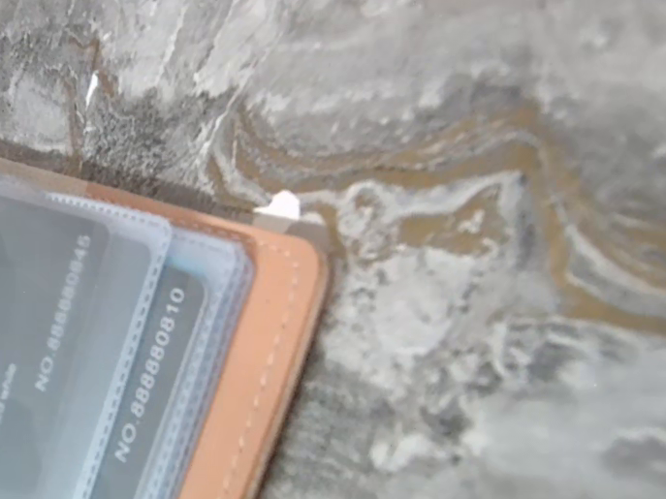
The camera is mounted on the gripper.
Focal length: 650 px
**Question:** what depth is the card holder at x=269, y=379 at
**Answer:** ~0.09 m.

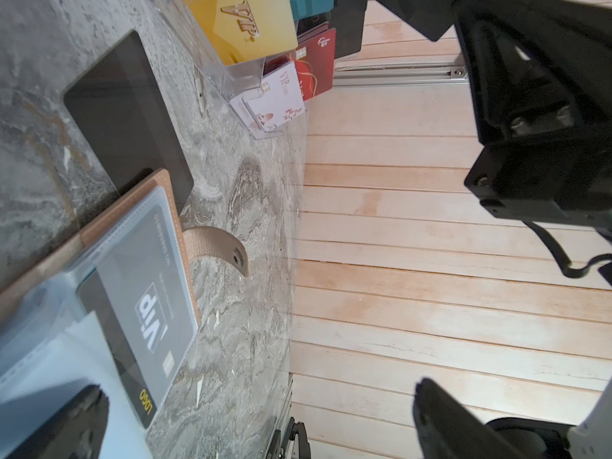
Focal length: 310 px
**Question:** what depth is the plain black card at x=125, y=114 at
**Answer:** ~0.12 m.

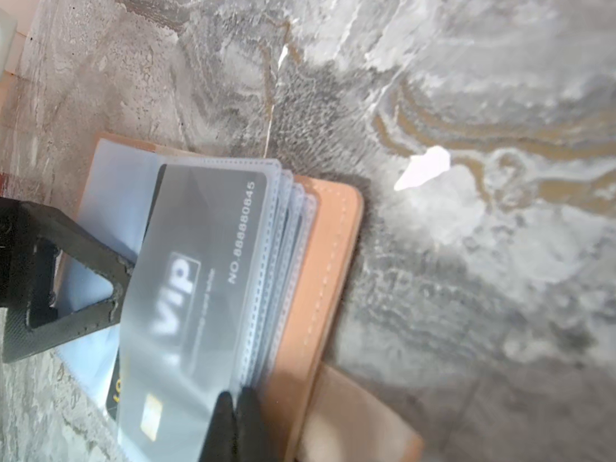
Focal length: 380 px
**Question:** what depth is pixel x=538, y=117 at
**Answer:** ~0.08 m.

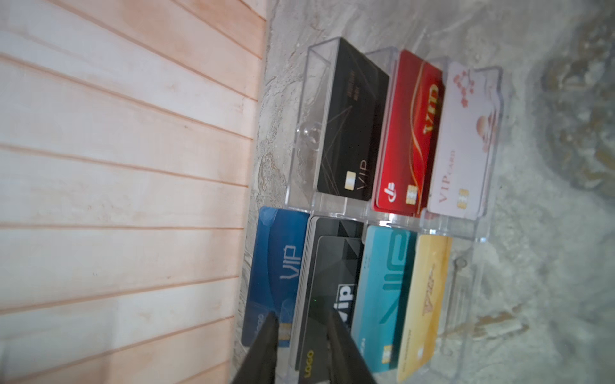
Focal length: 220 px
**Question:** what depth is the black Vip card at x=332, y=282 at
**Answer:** ~0.13 m.

